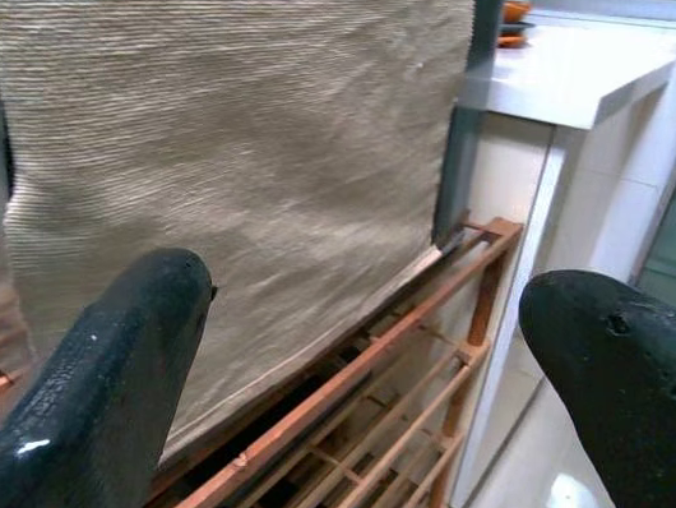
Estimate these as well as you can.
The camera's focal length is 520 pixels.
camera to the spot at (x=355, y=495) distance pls The range from the camera to the spot at (x=355, y=495) is 47.4 centimeters.
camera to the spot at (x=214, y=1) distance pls The range from the camera to the spot at (x=214, y=1) is 18.9 centimeters.
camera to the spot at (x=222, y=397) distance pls The range from the camera to the spot at (x=222, y=397) is 28.0 centimeters.
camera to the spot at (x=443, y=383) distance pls The range from the camera to the spot at (x=443, y=383) is 68.7 centimeters.
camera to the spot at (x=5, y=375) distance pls The range from the camera to the spot at (x=5, y=375) is 33.1 centimeters.
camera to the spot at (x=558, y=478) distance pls The range from the camera to the spot at (x=558, y=478) is 95.6 centimeters.
